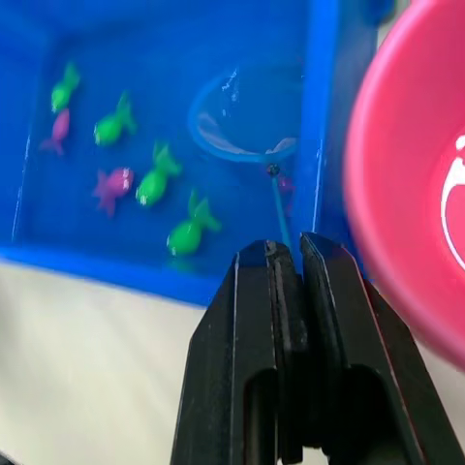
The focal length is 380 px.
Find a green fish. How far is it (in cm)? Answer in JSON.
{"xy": [185, 237], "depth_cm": 20.1}
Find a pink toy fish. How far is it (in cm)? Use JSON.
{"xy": [111, 188], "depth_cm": 24.0}
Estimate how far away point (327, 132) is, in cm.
11.0
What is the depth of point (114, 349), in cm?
24.5
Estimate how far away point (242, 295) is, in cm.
6.6
